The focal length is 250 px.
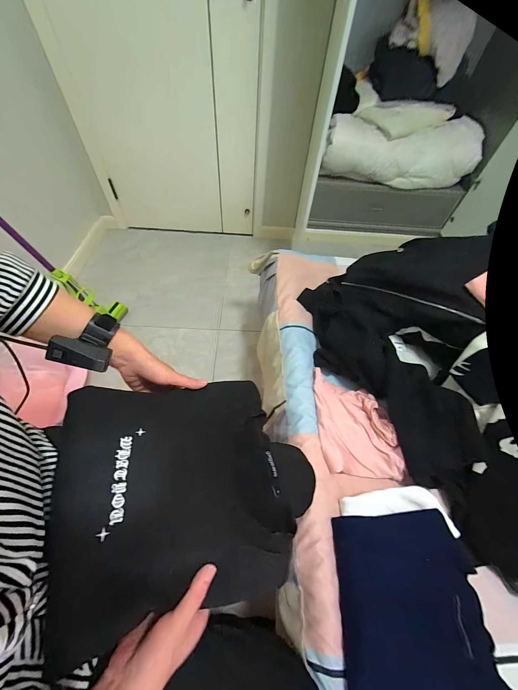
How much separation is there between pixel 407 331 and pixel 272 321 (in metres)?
0.384

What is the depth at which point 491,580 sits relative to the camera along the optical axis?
446mm

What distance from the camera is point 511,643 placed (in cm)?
40.3

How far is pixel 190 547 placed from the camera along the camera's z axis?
289 millimetres

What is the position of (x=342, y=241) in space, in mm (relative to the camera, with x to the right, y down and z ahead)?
(571, -708, 1726)

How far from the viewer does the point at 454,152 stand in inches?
52.92

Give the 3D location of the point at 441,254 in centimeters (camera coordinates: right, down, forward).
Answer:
(46.5, -23.1, 64.1)

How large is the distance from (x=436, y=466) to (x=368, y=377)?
8.69 inches

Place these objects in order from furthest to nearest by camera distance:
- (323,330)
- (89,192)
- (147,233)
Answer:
(147,233), (89,192), (323,330)

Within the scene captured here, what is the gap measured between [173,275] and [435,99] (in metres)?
1.607

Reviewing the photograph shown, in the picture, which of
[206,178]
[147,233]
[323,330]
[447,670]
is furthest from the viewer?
[147,233]

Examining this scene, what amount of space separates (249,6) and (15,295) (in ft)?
4.461

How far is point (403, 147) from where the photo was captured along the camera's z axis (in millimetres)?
1320

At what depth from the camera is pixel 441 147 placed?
4.348 feet

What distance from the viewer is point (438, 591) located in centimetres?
38.1

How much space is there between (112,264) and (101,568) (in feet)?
4.828

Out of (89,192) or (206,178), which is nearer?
(206,178)

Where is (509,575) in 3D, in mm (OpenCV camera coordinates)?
(444, 408, 445)

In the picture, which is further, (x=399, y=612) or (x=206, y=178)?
(x=206, y=178)

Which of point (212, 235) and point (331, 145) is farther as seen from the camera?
point (212, 235)

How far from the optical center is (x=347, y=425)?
22.11 inches

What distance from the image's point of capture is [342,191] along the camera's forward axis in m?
1.481

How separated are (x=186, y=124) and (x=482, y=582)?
148.9 centimetres
